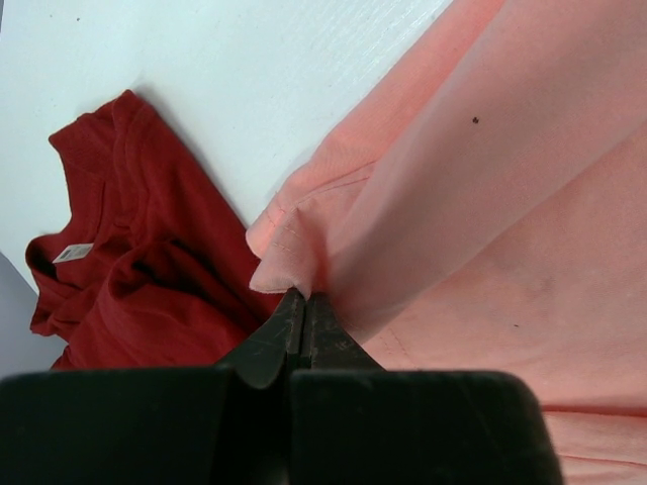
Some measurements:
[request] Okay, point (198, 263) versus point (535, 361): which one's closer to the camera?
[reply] Point (535, 361)
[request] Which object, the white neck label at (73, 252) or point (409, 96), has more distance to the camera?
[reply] The white neck label at (73, 252)
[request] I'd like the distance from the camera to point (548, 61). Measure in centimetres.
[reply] ~8.9cm
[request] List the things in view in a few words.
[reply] Pink cloth, dark red garment, black gripper
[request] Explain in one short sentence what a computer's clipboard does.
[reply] It temporarily holds copied or cut data so that it can be pasted elsewhere.
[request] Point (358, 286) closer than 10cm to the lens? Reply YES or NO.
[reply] NO
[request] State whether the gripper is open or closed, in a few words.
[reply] Closed, pinching some fabric
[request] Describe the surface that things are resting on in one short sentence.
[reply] They are resting on a smooth white surface.
